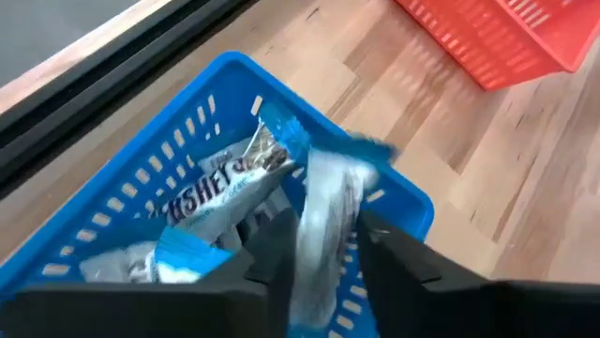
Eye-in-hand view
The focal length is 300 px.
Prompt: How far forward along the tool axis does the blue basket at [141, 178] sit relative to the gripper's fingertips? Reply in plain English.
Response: Still 1.2 cm.

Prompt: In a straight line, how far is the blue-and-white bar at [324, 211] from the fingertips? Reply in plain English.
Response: 0.7 cm from the fingertips.

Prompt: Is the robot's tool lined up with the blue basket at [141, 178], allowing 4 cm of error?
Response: no

